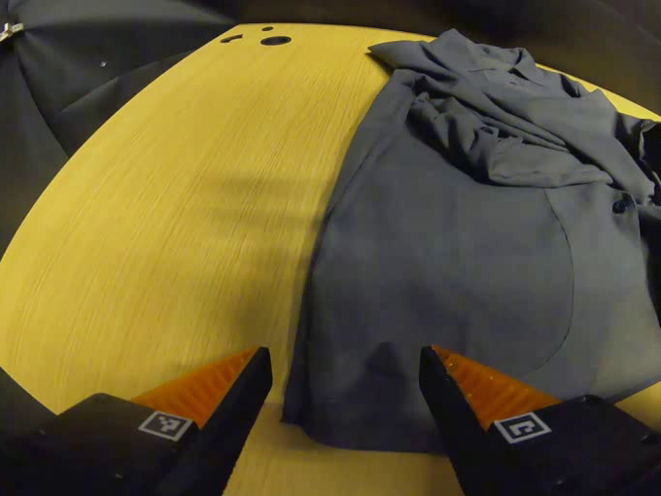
Question: Point to the grey garment, then give the depth in millimetres. Don't guess: give "skip" if it isn't shown.
Answer: (467, 248), 205 mm

Question: Check whether the camera can see a wooden table.
Answer: Yes

Question: What is the distance between the camera and the point at (156, 225)? No need to be exact.
Answer: 215 mm

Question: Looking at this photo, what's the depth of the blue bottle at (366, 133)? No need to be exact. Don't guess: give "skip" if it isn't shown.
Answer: skip

